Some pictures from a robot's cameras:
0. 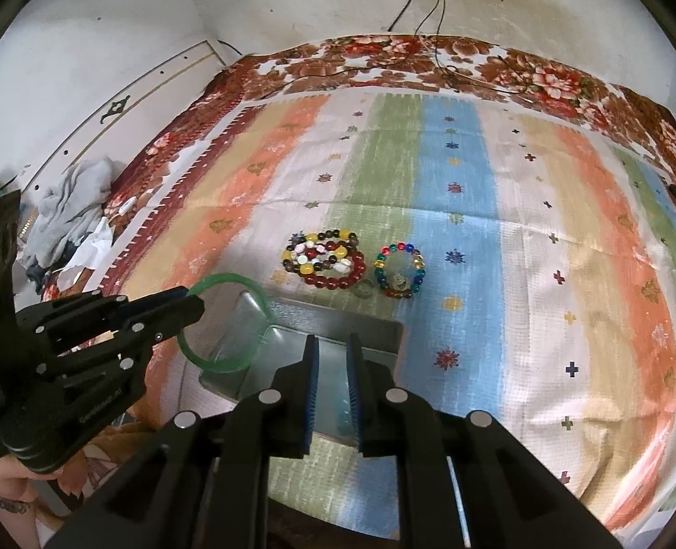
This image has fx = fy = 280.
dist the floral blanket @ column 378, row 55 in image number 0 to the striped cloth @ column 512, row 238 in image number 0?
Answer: 79.5 centimetres
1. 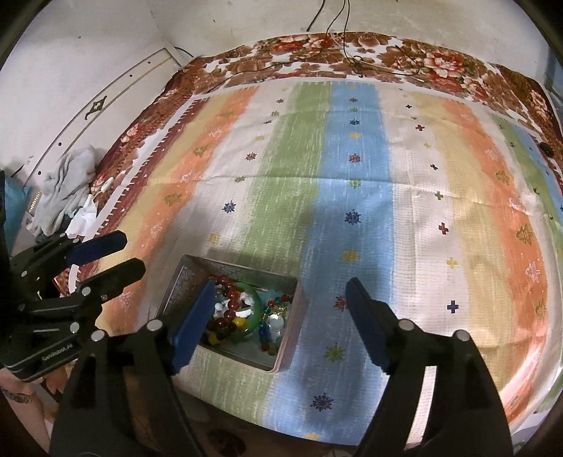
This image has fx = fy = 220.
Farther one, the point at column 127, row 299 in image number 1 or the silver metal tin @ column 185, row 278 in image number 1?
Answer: the point at column 127, row 299 in image number 1
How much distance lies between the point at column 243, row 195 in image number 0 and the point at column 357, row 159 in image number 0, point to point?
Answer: 19.2 centimetres
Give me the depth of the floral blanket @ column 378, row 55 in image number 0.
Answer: 68.8 centimetres
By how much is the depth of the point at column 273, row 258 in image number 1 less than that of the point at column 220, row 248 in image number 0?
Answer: 7.0 centimetres
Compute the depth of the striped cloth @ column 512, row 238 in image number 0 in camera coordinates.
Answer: 28.4 centimetres
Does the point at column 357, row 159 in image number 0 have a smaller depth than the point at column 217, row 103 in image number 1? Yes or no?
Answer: yes
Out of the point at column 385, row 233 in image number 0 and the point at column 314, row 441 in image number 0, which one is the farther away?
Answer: the point at column 385, row 233 in image number 0
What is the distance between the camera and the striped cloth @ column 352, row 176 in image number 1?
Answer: 32.2 centimetres
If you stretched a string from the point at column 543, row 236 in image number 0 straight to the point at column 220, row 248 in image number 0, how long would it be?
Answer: 43.0 centimetres
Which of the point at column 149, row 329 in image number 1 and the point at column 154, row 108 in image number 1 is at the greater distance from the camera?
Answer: the point at column 154, row 108 in image number 1
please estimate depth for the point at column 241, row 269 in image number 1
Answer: 21.5 centimetres
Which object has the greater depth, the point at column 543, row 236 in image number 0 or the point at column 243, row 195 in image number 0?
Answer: the point at column 243, row 195 in image number 0
